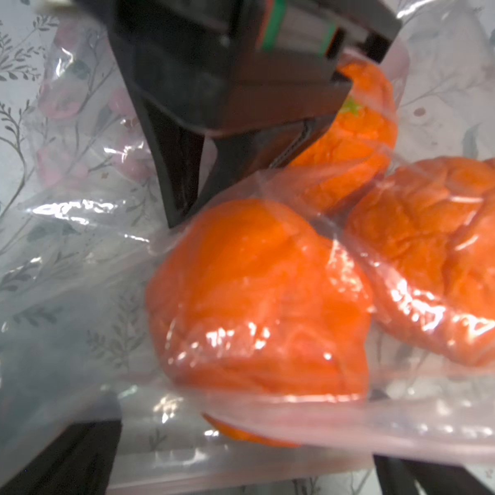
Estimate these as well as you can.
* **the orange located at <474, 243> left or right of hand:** Right
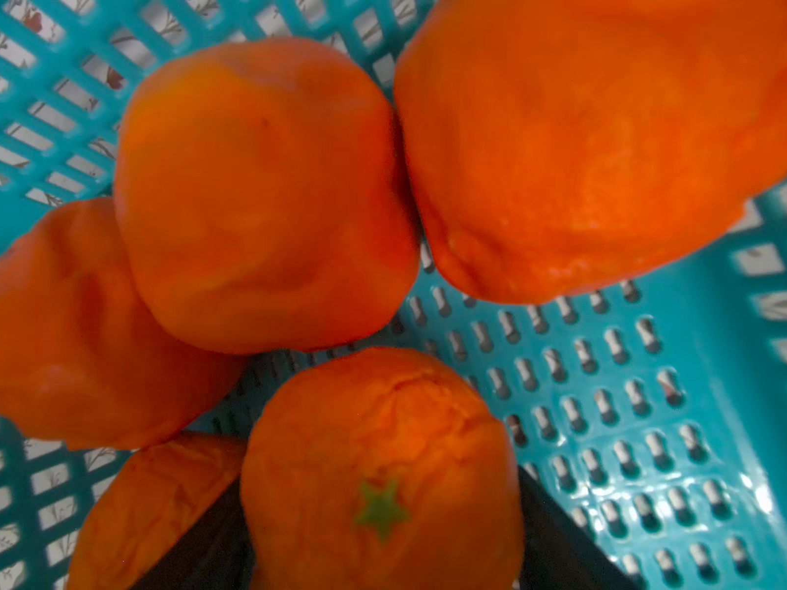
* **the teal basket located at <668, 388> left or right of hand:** Right
